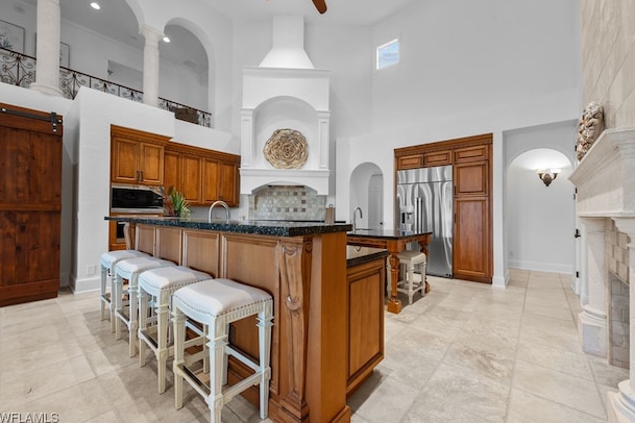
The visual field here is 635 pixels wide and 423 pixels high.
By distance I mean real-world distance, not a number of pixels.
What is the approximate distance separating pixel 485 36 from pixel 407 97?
164cm

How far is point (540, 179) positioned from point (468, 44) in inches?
116

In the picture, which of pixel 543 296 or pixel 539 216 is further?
pixel 539 216

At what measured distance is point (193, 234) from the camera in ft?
7.05

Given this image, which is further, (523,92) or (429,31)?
(429,31)

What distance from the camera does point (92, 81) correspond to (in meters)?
6.22

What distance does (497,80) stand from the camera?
183 inches

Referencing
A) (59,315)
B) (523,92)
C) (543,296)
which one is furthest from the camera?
(523,92)

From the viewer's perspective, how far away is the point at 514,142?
4.50 m

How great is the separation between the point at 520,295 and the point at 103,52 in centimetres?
986

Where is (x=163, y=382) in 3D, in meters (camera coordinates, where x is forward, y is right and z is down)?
(1.64, -0.93, 1.03)

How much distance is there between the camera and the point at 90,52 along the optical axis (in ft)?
20.8

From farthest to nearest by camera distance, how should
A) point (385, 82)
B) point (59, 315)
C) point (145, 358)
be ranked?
point (385, 82)
point (59, 315)
point (145, 358)

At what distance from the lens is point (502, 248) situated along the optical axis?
4.13 metres

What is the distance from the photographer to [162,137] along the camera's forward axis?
4463mm

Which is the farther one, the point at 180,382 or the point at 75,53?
the point at 75,53

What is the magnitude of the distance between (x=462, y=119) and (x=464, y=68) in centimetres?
134

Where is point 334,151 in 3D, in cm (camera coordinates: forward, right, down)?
(628, 40, -141)

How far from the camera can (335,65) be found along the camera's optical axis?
6.43 m

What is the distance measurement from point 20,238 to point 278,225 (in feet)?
12.7

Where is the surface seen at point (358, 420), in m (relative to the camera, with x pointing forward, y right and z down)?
(1.43, 0.22, 1.10)

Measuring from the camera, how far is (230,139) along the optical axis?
19.7 feet

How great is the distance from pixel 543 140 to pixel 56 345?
21.4 ft
